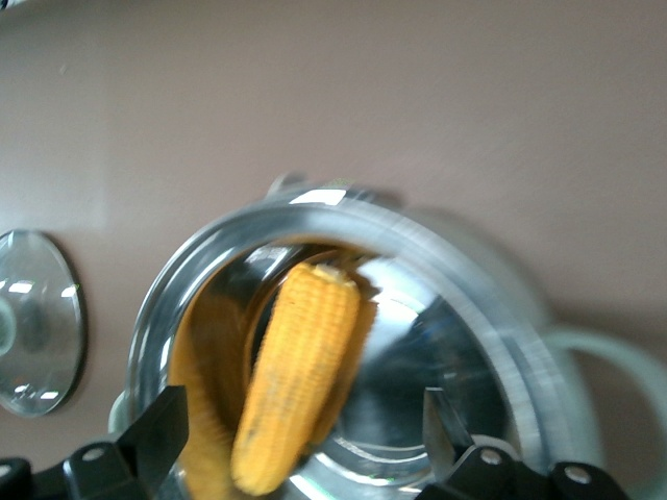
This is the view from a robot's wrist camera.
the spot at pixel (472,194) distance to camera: 283 millimeters
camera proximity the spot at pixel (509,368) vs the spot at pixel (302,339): the spot at pixel (509,368)
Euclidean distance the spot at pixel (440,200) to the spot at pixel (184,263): 180 millimeters
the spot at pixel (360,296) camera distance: 255 millimeters
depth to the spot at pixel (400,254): 173 millimeters
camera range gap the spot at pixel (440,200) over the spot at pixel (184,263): 71 millimeters
